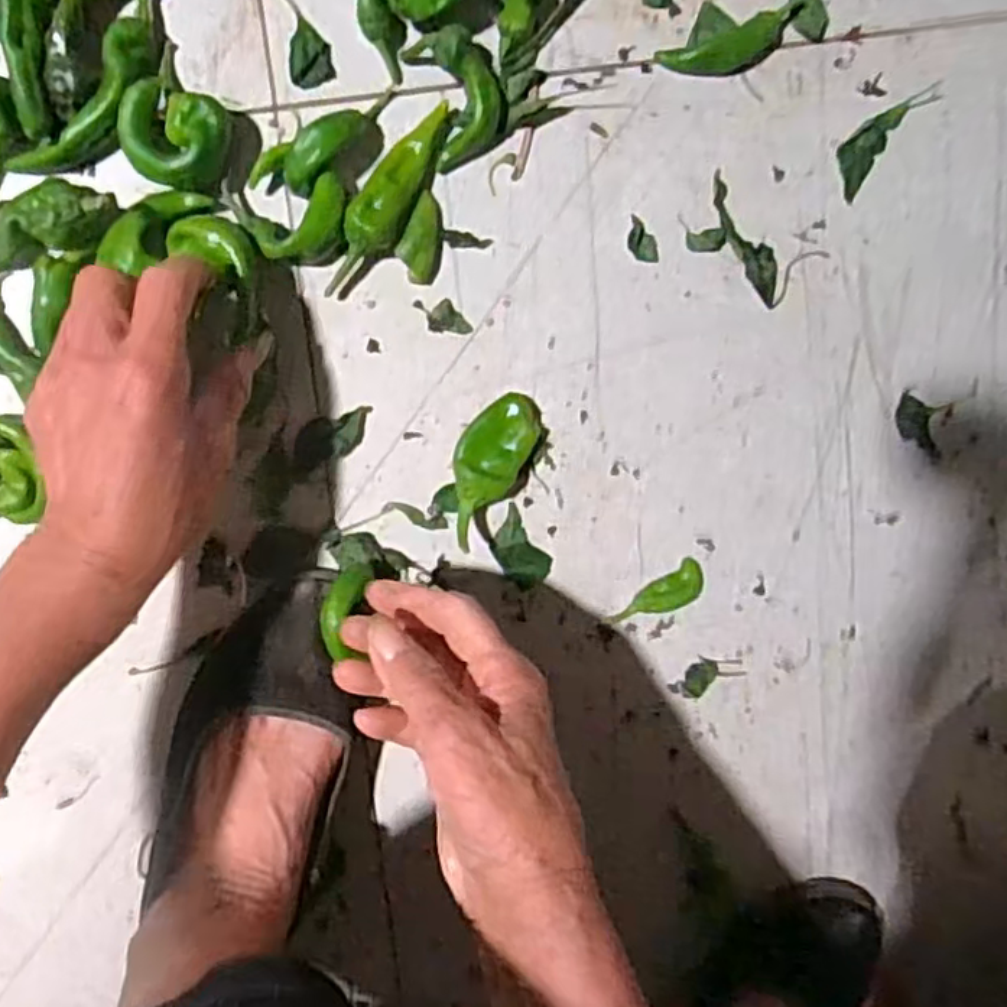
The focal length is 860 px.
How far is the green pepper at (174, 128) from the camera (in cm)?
40.5
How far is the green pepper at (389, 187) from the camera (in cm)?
42.1
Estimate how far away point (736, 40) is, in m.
0.419
